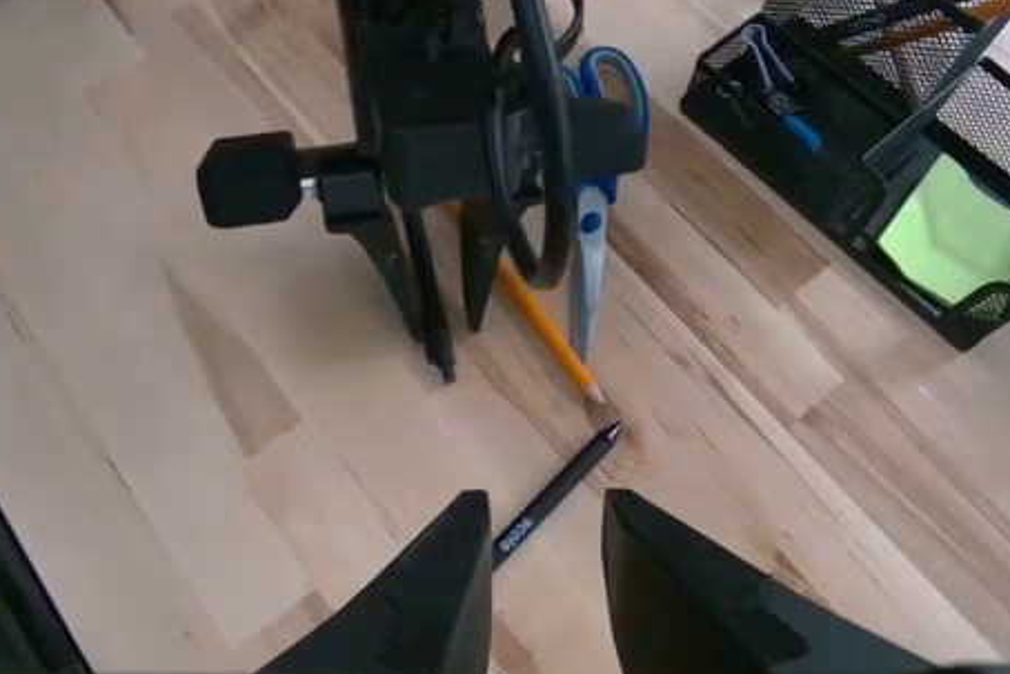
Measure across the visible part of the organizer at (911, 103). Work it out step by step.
True size: about 11.5 cm
Edge pixels: (828, 235), (979, 60)
Size in the image = sqrt((979 - 828)^2 + (235 - 60)^2) = 231 px
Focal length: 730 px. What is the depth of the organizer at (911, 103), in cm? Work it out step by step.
Distance = focal length * true size / size in the image = 730 * 11.5 / 231 = 36.3 cm
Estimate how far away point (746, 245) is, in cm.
38.8
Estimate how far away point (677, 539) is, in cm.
8.7
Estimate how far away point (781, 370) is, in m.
0.36
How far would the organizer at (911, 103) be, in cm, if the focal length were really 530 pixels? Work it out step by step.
Distance = focal length * true size / size in the image = 530 * 11.5 / 231 = 26.4 cm
